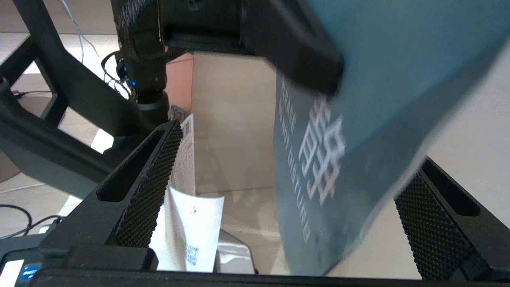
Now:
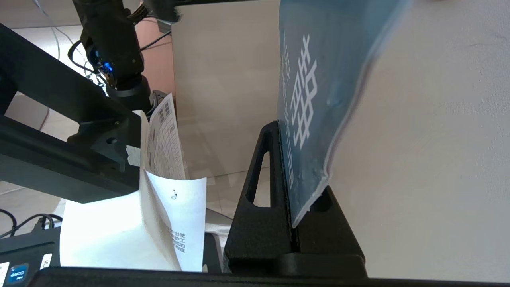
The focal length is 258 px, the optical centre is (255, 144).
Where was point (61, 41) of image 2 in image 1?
[85, 47]
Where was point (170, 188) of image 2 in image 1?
[190, 204]
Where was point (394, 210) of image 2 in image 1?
[397, 243]
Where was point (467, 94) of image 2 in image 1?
[474, 138]
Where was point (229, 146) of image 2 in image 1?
[237, 163]
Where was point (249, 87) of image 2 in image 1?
[262, 108]
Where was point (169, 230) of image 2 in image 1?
[183, 244]
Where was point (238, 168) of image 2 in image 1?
[243, 185]
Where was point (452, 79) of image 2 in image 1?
[460, 122]
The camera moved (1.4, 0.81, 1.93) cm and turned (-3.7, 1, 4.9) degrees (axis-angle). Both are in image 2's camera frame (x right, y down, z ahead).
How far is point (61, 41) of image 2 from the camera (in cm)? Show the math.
Match in image 1: (85, 47)
Lens distortion: small
Corrected for the turn = (85, 47) rotated by (3.7, -1, -4.9) degrees = (65, 42)
Disparity in x = 65 - 61 = 4 px, too small to triangulate
Depth ~ 156.2 cm
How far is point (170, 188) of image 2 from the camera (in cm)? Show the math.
Match in image 1: (190, 204)
Lens distortion: small
Corrected for the turn = (190, 204) rotated by (3.7, -1, -4.9) degrees = (191, 192)
Disparity in x = 191 - 170 = 21 px
Pixels from centre = 191 - 255 = -64 px
Depth = (focal length * move right - pixels from centre * move ahead) / disparity = (258 * 1.4 - (-64) * 1.93) / 21 = (361.2 - (-123.52)) / 21 = 484.72 / 21 = 23.1 cm
